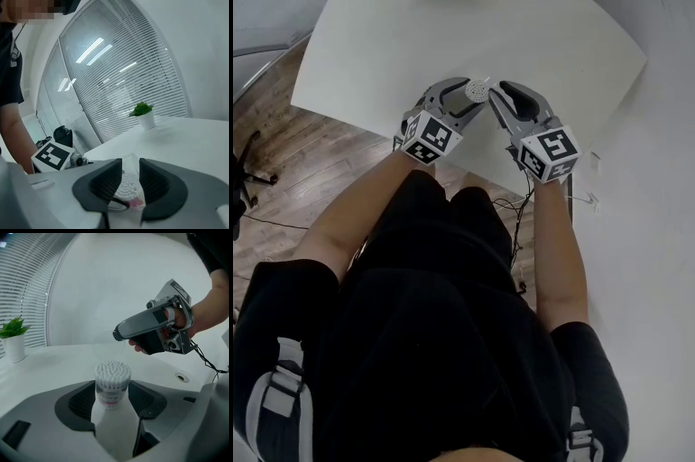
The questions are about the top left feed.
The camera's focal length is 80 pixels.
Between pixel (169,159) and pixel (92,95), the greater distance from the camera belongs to pixel (92,95).
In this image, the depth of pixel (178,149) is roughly 19.9 cm.
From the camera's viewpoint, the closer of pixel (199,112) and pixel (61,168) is pixel (61,168).
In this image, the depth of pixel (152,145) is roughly 29.3 cm.
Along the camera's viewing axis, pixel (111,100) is 84.1 cm out.
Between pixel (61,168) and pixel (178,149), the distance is 32.1 cm.
